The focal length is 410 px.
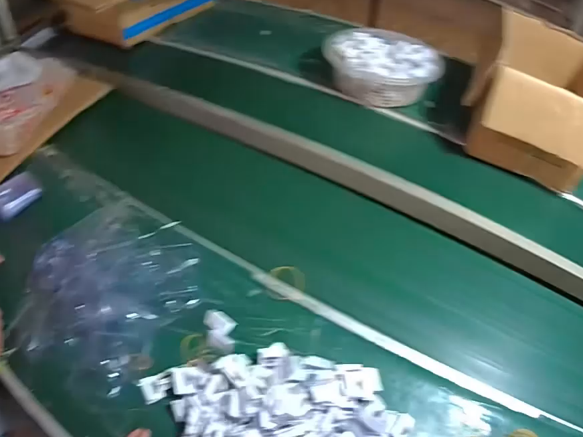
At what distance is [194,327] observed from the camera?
1.941ft

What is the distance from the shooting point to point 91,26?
1.105 metres

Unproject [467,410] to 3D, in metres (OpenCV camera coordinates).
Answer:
(0.256, 0.282, 0.516)

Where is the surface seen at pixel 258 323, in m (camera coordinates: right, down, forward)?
(-0.051, 0.157, 0.606)

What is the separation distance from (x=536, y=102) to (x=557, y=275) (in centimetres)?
33.8

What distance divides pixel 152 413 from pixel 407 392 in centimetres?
36.7

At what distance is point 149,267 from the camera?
647mm

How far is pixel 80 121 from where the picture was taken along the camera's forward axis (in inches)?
38.60

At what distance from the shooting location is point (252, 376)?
525 mm

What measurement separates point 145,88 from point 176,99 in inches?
4.20

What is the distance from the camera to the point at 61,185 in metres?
0.793

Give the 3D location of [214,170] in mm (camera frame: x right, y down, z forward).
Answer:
(-158, -98, 831)

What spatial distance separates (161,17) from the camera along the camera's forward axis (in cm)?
120.8

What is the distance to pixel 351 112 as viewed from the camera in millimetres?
1065

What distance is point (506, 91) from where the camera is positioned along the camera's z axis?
0.704 metres
